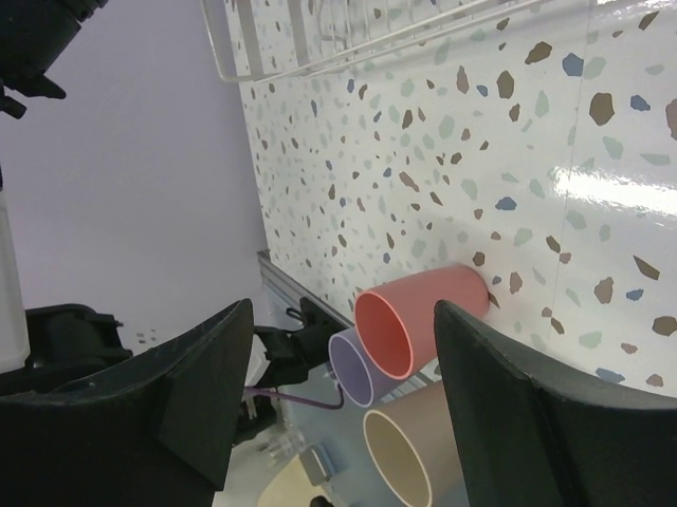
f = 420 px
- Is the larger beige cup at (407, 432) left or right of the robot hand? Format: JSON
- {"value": "right"}
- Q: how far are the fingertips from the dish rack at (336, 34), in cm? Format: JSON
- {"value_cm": 38.9}
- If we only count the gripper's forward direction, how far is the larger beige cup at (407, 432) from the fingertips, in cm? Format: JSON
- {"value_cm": 1.9}
